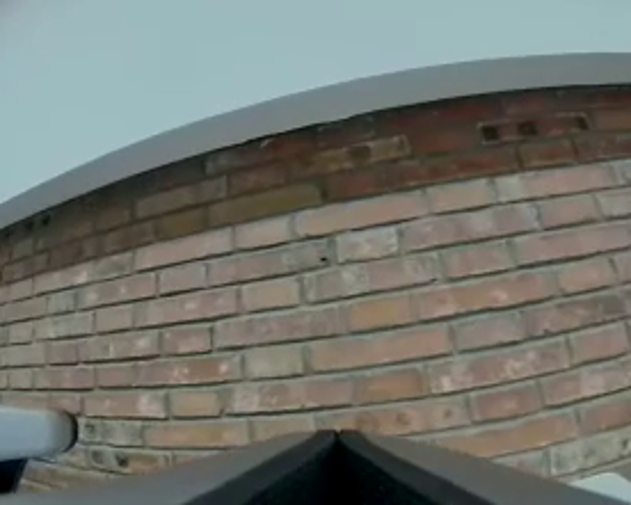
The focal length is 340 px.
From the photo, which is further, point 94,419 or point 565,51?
point 94,419

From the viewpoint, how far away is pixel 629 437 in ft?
1.273

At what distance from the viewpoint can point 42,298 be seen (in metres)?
0.749

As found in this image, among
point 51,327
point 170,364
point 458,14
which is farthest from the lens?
point 51,327

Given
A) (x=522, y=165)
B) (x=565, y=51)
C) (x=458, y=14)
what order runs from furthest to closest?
(x=522, y=165) → (x=458, y=14) → (x=565, y=51)

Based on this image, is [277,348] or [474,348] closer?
[474,348]

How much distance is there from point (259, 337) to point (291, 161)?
0.333 metres

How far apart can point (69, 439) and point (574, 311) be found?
0.641m

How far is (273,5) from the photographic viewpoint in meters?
0.584

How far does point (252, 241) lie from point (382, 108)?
0.335 m

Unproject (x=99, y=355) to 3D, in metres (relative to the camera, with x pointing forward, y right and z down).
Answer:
(0.664, -0.466, 0.214)

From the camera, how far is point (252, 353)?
22.95 inches

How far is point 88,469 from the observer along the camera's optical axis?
0.610 metres

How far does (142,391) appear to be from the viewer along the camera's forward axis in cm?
61.7

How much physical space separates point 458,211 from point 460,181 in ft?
0.184

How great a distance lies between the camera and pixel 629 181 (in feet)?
1.590

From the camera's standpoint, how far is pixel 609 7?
0.427 meters

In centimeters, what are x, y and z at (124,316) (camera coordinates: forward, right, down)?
(66.8, -39.8, 12.9)

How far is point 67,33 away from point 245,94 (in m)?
0.713

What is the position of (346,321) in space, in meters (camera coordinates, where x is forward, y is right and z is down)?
(0.557, 0.050, 0.113)

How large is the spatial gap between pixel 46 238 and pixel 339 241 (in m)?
0.768

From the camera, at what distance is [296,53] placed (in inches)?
21.19

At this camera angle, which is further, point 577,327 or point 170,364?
point 170,364
